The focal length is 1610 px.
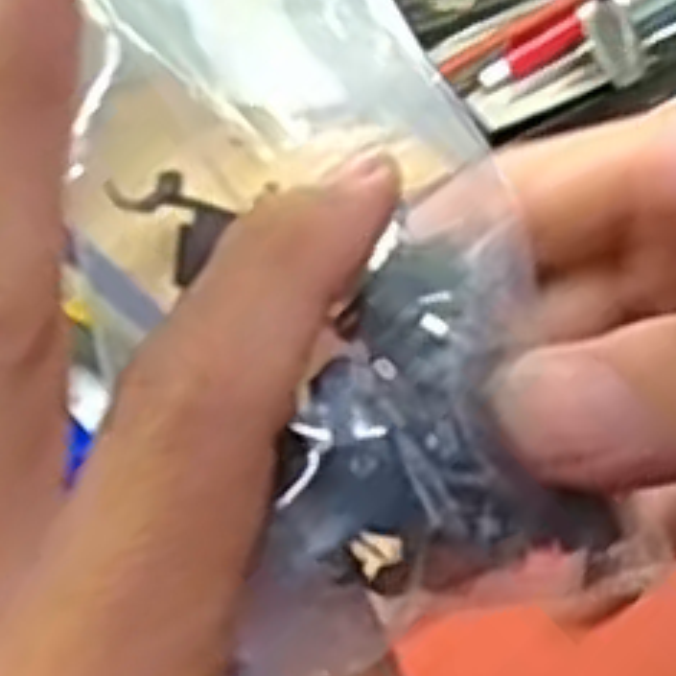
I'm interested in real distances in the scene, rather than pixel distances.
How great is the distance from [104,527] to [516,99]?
1.077 ft

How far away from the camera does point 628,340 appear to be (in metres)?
0.217

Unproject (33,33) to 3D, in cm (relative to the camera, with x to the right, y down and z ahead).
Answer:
(-3.6, -3.6, 19.1)

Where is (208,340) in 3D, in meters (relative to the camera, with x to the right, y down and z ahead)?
(-0.014, 0.000, 0.184)

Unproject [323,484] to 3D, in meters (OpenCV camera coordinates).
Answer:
(-0.002, 0.018, 0.198)

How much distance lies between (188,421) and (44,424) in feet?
0.063

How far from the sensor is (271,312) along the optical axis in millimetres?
188

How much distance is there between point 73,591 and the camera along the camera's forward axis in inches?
6.88

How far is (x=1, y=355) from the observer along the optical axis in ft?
0.607

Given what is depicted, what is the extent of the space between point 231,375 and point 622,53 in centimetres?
29.7

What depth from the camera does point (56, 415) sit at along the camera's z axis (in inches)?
7.45

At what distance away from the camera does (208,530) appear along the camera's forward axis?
179mm

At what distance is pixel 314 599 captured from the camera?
0.202 meters

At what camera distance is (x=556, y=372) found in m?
0.213

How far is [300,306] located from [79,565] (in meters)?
0.039

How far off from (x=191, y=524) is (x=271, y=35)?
8.8 cm

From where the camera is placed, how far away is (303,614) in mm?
201
